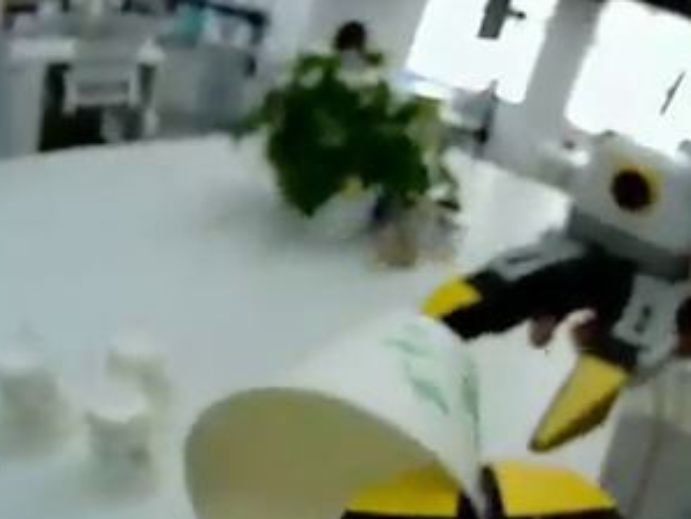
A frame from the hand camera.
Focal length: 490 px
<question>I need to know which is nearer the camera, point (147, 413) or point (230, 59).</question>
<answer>Point (147, 413)</answer>
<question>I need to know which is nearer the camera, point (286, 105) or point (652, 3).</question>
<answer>Point (286, 105)</answer>
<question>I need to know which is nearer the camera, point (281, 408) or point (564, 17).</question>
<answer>Point (281, 408)</answer>
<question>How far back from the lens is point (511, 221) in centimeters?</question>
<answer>128 cm</answer>
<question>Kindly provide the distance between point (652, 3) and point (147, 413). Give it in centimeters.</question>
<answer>587 cm</answer>
